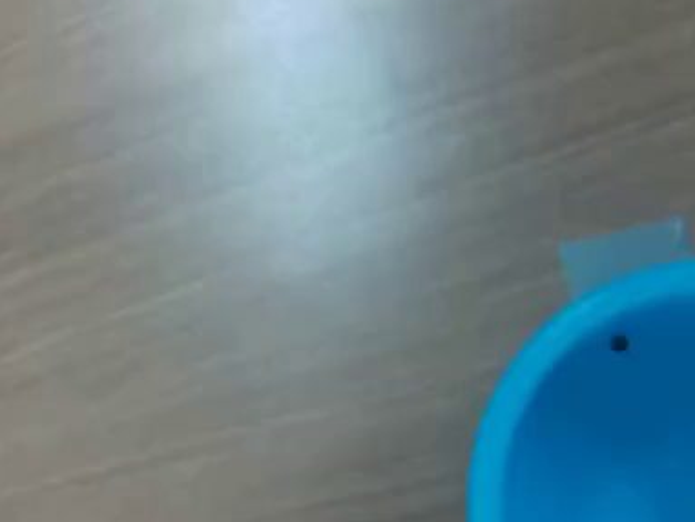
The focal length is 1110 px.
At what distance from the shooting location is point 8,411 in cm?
32.9

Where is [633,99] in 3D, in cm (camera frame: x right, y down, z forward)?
(7.7, -4.4, 30.4)

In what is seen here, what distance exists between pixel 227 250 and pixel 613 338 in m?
0.110

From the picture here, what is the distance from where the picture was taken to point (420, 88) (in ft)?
1.027

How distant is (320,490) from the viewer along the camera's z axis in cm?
31.3

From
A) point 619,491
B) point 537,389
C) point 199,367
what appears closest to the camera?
point 537,389

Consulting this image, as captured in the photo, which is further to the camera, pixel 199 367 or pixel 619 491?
pixel 199 367

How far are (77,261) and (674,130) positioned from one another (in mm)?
172

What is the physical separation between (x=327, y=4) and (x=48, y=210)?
10.1 cm

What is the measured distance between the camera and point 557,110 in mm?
307

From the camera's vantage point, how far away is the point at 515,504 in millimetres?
251

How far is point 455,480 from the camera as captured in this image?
12.08 inches

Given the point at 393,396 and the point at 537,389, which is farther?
the point at 393,396

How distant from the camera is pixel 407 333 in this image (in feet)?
1.019

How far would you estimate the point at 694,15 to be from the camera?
0.302 metres

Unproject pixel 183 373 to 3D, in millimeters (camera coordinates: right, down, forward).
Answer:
(-47, 32, 320)

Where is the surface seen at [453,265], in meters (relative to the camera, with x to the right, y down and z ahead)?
(0.029, 0.001, 0.309)

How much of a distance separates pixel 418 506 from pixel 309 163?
10.1cm

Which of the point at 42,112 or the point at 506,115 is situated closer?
the point at 506,115

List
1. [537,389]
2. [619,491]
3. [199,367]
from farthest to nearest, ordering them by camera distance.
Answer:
[199,367] > [619,491] > [537,389]

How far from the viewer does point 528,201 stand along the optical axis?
30.7 cm

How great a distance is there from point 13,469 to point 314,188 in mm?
121

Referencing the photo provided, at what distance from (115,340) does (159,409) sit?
0.024 m
